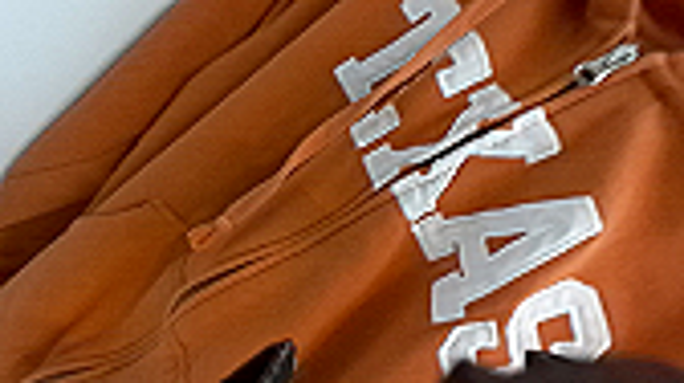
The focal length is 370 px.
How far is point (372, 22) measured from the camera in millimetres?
266

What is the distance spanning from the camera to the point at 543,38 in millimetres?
236

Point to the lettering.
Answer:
(502, 242)
